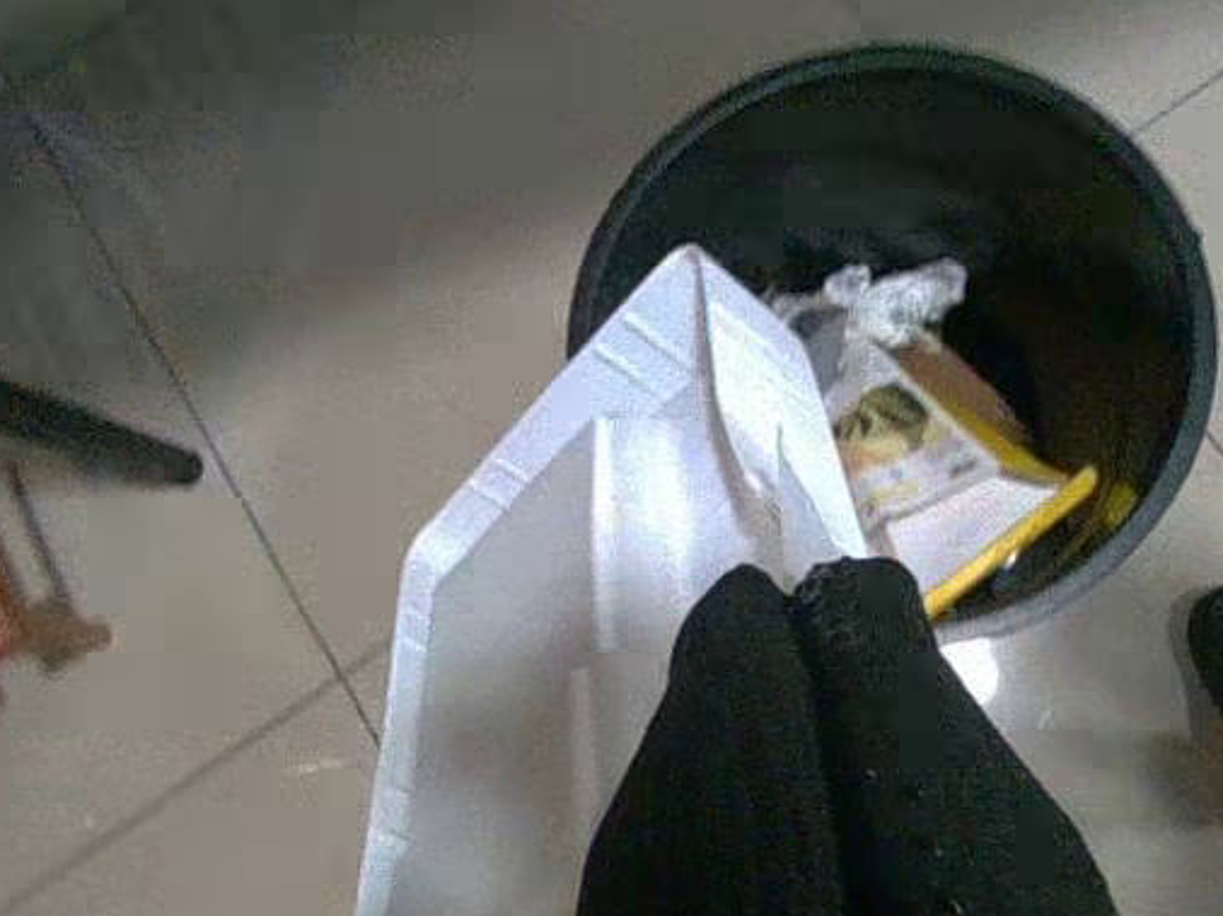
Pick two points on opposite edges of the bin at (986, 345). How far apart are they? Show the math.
Actual span ~ 24.6 cm
Edges: (684, 121), (1178, 487)
Span in pixels = sqrt((1178 - 684)**2 + (487 - 121)**2) = 615 px
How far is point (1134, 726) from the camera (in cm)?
60.5
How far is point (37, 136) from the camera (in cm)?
77.5
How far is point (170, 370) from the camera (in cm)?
71.7
